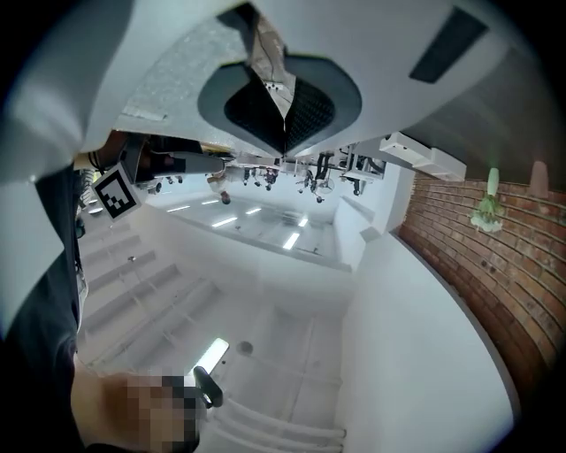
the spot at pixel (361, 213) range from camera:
2.50 m.
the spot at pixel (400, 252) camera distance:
1.01 m.
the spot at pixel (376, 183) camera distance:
2.20 m.
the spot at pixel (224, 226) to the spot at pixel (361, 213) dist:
4.40 m.
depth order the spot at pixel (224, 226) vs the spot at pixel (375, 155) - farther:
The spot at pixel (224, 226).
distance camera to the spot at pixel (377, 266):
1.37 m.
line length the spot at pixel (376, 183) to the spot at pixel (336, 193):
3.11 m.
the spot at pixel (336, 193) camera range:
5.24 m.
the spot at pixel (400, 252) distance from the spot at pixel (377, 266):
0.44 m.
